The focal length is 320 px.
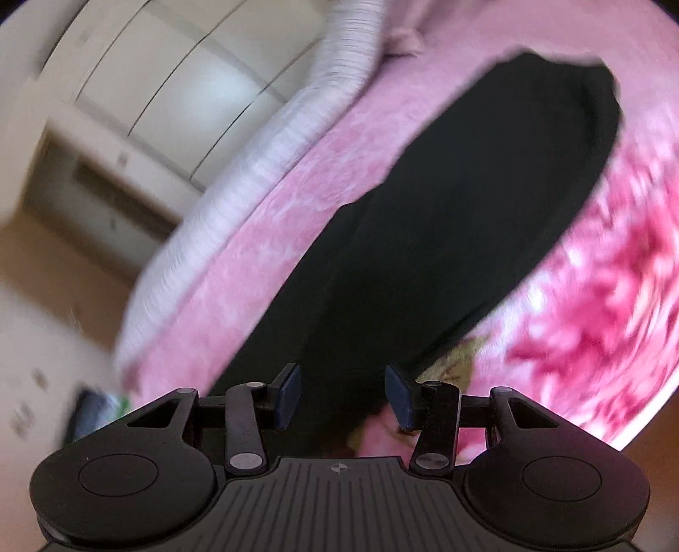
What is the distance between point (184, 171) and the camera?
2.01 metres

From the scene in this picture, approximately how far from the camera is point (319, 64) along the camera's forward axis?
0.91 metres

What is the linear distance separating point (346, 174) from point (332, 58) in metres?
0.50

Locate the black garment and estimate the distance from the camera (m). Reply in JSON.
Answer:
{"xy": [467, 221], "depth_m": 0.226}

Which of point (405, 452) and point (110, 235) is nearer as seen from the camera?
point (405, 452)

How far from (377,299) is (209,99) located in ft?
7.39

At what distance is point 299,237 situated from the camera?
0.54 meters

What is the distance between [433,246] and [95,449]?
0.790 ft

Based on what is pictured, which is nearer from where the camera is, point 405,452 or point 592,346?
point 592,346

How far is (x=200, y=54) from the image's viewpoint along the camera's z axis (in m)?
1.55

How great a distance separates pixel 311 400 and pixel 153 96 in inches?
94.51

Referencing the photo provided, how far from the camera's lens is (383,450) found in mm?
202

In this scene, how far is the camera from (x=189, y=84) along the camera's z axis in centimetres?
166.6

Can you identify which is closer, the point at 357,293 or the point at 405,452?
the point at 405,452

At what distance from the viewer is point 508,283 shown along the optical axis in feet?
0.63

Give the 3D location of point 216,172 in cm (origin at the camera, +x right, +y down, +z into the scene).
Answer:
(-91.4, -90.5, 208.7)

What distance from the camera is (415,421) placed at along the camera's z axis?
0.303ft

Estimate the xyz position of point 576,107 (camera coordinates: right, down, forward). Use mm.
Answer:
(199, -159, 175)
